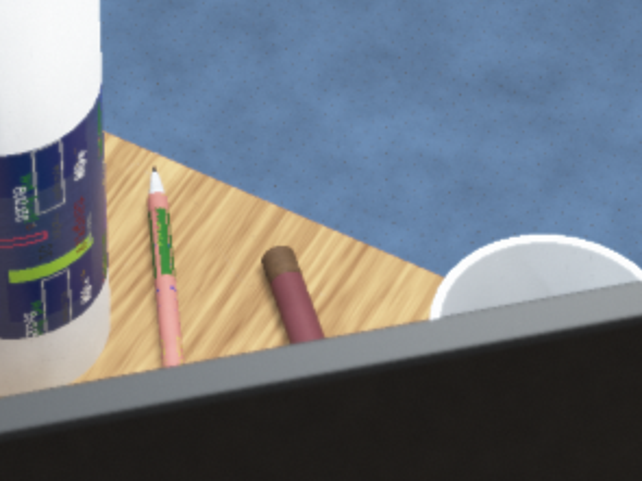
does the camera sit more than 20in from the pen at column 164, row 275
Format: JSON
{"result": true}

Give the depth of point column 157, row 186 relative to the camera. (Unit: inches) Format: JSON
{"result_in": 38.8}

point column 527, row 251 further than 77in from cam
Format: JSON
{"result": false}

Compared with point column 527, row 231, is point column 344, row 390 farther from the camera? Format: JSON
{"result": false}

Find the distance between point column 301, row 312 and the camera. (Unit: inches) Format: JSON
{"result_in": 37.0}

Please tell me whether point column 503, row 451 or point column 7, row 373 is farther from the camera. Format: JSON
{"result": "point column 7, row 373"}

